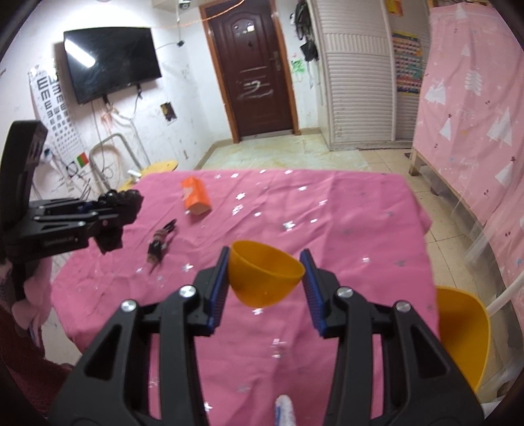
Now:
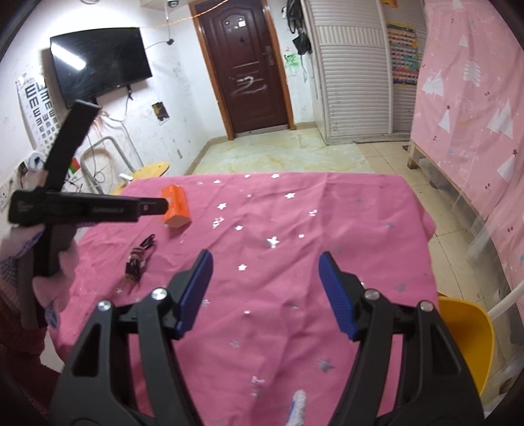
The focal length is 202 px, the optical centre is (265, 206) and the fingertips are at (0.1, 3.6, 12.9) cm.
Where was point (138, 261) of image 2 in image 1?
[160, 243]
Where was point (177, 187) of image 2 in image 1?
[196, 179]
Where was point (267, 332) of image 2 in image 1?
[286, 299]
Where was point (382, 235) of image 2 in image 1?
[383, 221]
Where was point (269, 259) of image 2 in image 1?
[286, 239]
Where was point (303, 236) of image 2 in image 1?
[315, 221]
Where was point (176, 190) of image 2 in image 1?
[196, 181]
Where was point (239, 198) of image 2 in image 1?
[256, 189]
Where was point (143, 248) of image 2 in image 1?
[165, 232]
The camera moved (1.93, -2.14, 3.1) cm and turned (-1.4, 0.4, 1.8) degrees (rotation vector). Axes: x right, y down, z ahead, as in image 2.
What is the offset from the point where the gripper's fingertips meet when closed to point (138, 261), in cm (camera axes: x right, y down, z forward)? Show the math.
In image 1: (160, 243)
Lens distortion: too large to triangulate
Estimated depth ≈ 21.1 cm
Right of the camera ≈ -16.1 cm
Down from the camera ≈ 6.9 cm
Offset = (right, down, depth) − fingertips = (-16.1, 6.9, 21.1) − (0.1, 3.6, 12.9) = (-16.2, 3.3, 8.2) cm
If I closed now, would that point be between the fingertips? no
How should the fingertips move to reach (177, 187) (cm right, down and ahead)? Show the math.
In image 1: (196, 179)
Lens distortion: too large to triangulate
Estimated depth ≈ 31.1 cm
Right of the camera ≈ -14.7 cm
Down from the camera ≈ -3.1 cm
Offset = (right, down, depth) − fingertips = (-14.7, -3.1, 31.1) − (0.1, 3.6, 12.9) = (-14.8, -6.7, 18.2) cm
If I closed now, would that point be between the fingertips? no
